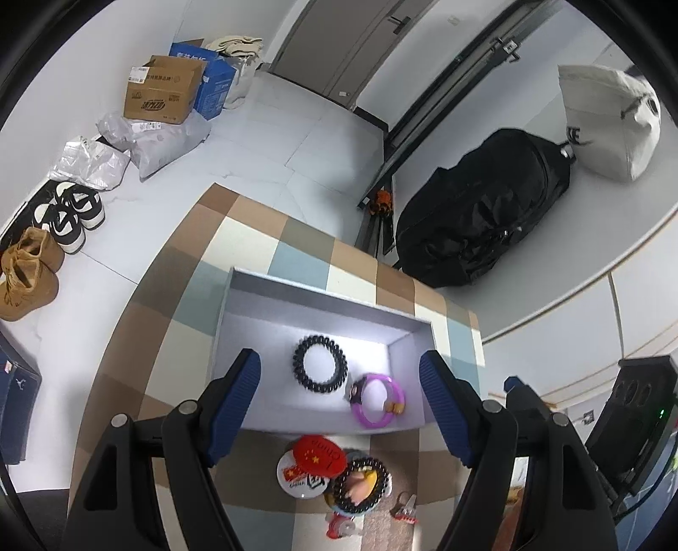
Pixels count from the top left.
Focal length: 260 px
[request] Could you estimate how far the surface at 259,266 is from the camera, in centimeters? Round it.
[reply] 24
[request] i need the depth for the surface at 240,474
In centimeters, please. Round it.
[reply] 14
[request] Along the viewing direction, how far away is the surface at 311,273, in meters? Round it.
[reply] 0.27
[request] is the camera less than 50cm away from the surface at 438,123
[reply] Nope
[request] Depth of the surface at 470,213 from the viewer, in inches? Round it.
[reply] 17
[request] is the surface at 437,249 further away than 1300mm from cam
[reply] Nope
